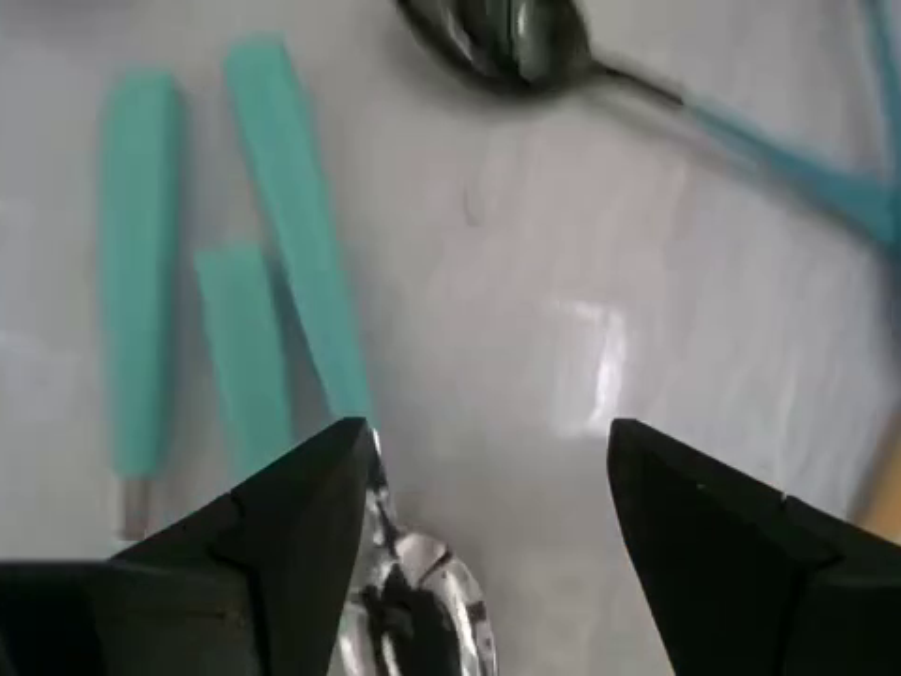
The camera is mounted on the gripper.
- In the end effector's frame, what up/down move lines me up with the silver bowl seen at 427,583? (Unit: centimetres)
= down: 5.7
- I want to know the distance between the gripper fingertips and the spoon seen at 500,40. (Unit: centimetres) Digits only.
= 12.2
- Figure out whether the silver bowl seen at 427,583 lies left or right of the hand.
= left
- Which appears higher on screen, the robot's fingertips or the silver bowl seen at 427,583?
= the robot's fingertips
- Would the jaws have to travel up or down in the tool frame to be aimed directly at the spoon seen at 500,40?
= up
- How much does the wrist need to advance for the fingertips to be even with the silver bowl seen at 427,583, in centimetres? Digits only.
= 2.8
